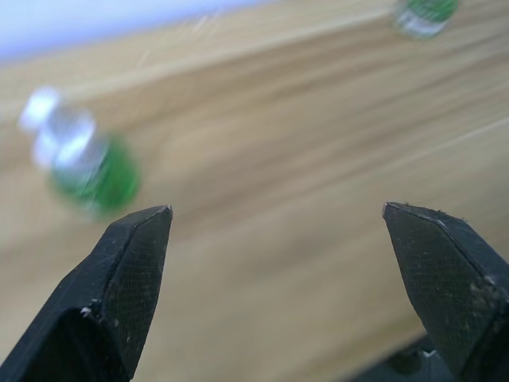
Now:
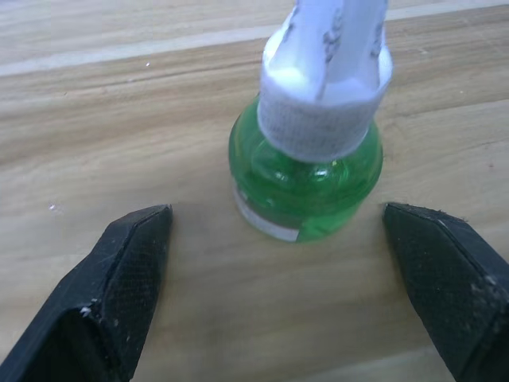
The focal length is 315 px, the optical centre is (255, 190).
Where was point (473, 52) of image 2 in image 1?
[217, 106]
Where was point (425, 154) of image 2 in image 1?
[179, 175]
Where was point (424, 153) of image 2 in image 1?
[178, 174]
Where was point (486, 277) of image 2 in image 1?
on the gripper
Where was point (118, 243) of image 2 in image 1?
on the gripper
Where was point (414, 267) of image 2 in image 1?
on the gripper
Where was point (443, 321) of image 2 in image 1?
on the gripper
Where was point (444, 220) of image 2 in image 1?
on the gripper
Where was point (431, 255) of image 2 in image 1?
on the gripper
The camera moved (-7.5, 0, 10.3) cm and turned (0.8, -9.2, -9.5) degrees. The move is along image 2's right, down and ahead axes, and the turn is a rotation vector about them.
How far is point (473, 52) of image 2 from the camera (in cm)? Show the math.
Same point in image 1: (217, 106)
Lens distortion: small
With the camera's turn undone = (217, 106) rotated by (-0.8, 9.2, 9.5) degrees = (281, 110)
Shift in x = 281 - 473 = -192 px
Pixels from centre = 281 - 255 = 26 px
Depth = (focal length * move right - pixels from centre * move ahead) / shift = (315 * (-7.5) - 26 * 10.3) / (-192) = (-2362.5 - 267.8) / (-192) = -2630.3 / (-192) = 13.7 cm
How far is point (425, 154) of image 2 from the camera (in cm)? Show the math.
Same point in image 1: (179, 175)
Lens distortion: small
With the camera's turn undone = (179, 175) rotated by (-0.8, 9.2, 9.5) degrees = (234, 172)
Shift in x = 234 - 425 = -191 px
Pixels from centre = 234 - 255 = -21 px
Depth = (focal length * move right - pixels from centre * move ahead) / shift = (315 * (-7.5) - (-21) * 10.3) / (-191) = (-2362.5 - (-216.3)) / (-191) = -2146.2 / (-191) = 11.2 cm
